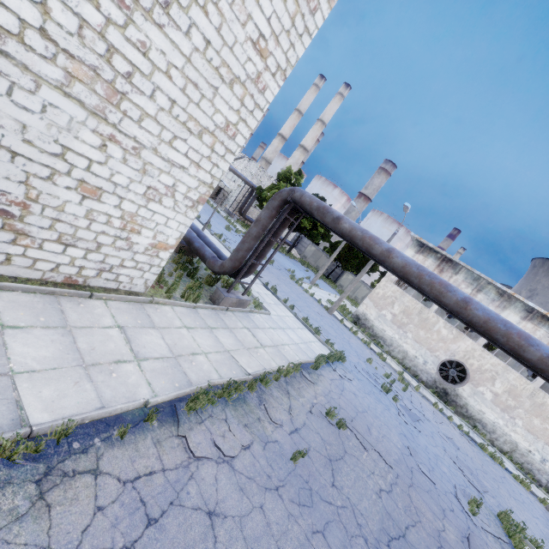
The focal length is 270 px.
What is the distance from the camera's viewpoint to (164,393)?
5496mm

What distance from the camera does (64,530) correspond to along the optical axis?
305cm

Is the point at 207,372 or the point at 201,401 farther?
the point at 207,372

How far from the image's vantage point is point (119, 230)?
6445 millimetres

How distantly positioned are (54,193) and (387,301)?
2551cm

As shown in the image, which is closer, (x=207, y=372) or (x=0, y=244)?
(x=0, y=244)

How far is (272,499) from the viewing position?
5.02m

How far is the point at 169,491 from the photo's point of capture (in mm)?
4059

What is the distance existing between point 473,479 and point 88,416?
1600 cm

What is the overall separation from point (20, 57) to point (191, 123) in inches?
110

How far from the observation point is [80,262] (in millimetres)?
6289

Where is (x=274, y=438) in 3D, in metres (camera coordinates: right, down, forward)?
(-0.01, 3.82, 6.39)

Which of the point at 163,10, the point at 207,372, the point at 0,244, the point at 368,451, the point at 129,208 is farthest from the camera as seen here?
the point at 368,451

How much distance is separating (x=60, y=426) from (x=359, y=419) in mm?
9369

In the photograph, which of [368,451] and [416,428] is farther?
[416,428]

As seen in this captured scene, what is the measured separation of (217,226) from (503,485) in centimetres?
2548

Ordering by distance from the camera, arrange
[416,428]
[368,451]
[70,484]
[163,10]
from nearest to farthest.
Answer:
[70,484] → [163,10] → [368,451] → [416,428]

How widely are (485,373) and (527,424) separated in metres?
3.85

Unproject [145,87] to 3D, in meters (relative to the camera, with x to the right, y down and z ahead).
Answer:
(-2.40, -3.48, 5.09)

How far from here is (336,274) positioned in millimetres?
52344

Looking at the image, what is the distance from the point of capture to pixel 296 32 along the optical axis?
20.8ft

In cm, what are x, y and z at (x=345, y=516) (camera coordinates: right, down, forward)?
(149, 509, 577)

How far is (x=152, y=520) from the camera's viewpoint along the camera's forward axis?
11.9 feet
